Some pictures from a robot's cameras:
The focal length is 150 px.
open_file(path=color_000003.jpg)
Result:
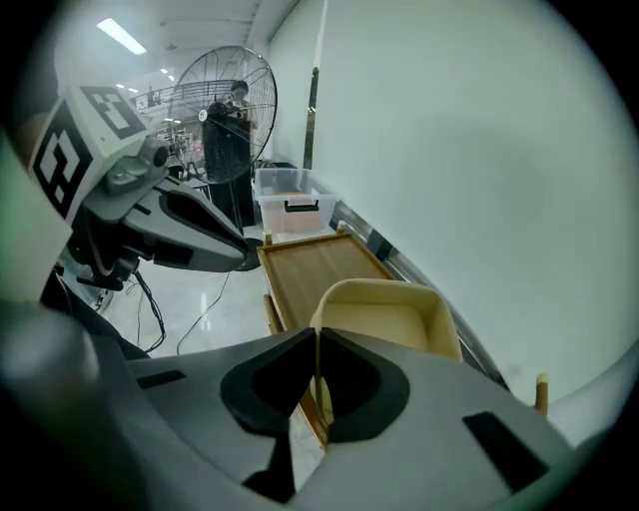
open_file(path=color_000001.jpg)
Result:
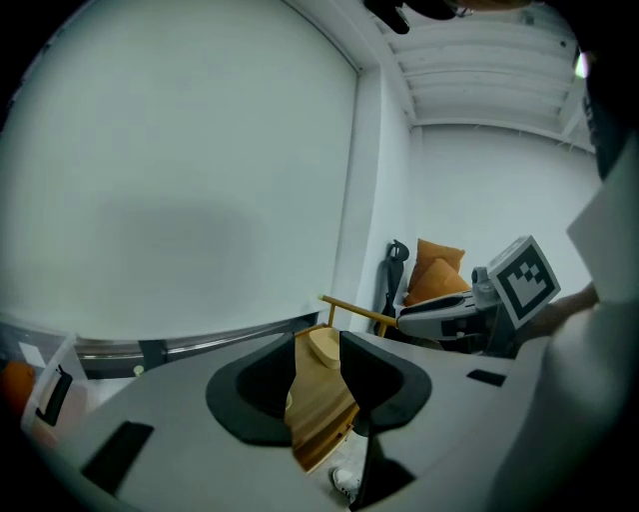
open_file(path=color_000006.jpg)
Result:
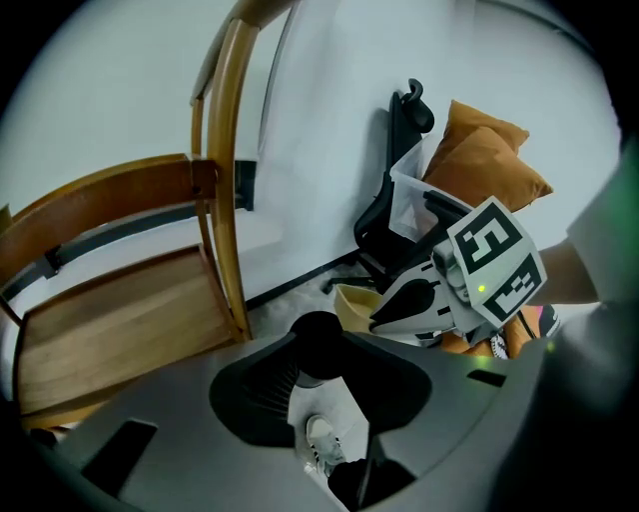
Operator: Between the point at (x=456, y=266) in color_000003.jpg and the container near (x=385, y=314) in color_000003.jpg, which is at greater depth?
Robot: point at (x=456, y=266) in color_000003.jpg
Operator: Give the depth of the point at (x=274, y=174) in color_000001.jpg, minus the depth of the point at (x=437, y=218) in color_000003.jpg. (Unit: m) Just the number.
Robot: 0.157
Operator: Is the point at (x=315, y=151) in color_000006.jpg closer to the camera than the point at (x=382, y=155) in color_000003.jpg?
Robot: yes
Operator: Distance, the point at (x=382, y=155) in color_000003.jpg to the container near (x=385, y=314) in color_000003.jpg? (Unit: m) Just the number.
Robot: 0.602
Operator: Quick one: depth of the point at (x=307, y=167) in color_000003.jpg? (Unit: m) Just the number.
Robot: 1.103
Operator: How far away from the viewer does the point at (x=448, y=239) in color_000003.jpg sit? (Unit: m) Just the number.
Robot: 0.360
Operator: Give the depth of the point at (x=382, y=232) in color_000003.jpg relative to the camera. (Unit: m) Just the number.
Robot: 0.603
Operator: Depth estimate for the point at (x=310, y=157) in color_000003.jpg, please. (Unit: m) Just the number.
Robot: 1.053
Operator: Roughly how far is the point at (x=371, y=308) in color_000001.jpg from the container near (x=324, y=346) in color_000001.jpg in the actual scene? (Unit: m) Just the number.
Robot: 0.750
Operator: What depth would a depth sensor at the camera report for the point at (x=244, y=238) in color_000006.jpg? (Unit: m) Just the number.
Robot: 0.479
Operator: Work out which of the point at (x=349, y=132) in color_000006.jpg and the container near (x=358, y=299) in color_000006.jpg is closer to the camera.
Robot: container near (x=358, y=299) in color_000006.jpg
